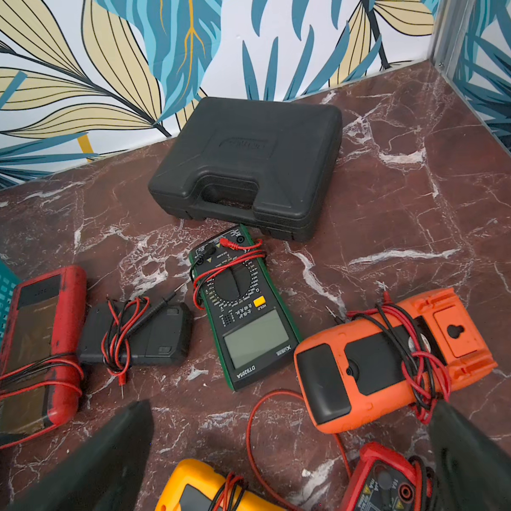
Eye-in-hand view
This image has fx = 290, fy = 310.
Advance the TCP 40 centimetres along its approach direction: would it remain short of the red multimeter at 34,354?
Nope.

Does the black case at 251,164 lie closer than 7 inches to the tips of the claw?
Nope.

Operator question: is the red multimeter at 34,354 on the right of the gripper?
Nope.

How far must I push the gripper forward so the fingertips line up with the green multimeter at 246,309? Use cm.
Approx. 19.5 centimetres.

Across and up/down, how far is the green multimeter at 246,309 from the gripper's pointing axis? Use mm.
Left: 46 millimetres and down: 108 millimetres.

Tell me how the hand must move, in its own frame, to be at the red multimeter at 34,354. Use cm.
Left: 28.7 centimetres, down: 15.5 centimetres and forward: 17.8 centimetres.

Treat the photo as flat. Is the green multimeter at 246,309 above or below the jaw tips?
Above.

